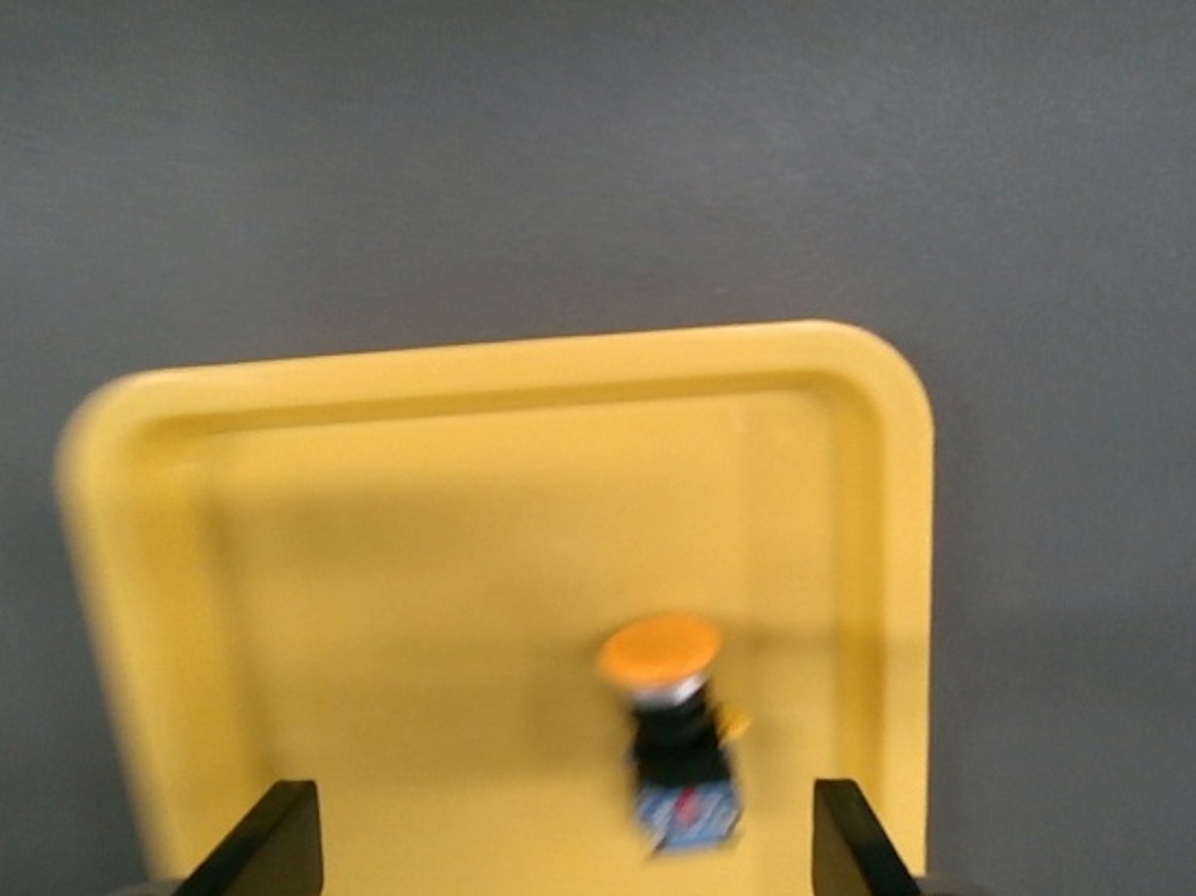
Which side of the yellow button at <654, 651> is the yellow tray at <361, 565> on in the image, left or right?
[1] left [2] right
[1] left
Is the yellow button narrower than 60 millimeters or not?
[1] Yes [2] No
[1] Yes
